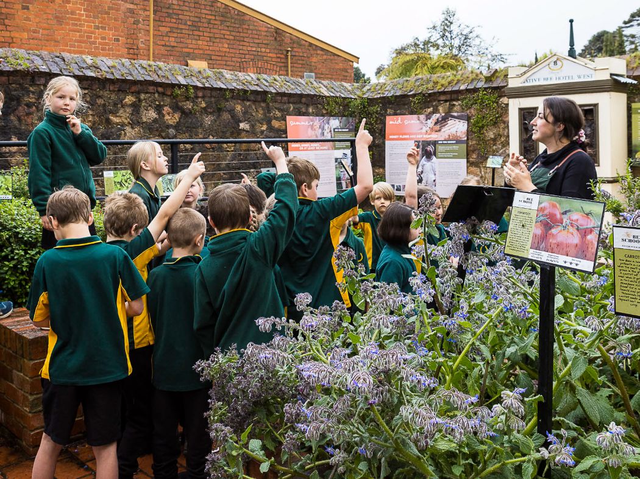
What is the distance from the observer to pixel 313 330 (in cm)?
208

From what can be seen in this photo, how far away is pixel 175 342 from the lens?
3.01 m

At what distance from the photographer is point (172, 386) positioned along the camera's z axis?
296cm

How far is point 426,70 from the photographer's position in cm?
1650

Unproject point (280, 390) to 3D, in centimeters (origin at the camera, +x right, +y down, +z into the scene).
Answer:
(-12, 46, 182)

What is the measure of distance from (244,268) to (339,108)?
27.2 feet

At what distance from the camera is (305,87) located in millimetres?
10242

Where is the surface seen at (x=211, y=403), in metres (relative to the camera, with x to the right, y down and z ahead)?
(-0.37, 0.56, 2.01)

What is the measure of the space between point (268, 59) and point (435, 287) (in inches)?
670

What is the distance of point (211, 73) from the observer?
920 cm

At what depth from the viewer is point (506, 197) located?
2314 mm

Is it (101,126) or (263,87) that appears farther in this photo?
(263,87)

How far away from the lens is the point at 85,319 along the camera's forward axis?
276 centimetres

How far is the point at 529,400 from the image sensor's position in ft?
5.07

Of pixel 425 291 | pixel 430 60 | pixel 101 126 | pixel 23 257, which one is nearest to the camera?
pixel 425 291

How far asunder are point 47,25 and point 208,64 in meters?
4.31

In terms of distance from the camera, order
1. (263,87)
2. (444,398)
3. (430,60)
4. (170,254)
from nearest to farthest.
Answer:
(444,398), (170,254), (263,87), (430,60)

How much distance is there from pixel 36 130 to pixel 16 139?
3944 millimetres

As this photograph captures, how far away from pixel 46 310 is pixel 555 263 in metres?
2.29

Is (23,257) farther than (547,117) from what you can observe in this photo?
Yes

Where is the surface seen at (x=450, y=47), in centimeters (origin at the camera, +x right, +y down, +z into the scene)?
(819, -1203, 3725)

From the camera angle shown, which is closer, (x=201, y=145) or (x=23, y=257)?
(x=23, y=257)

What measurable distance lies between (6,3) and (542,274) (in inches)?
571
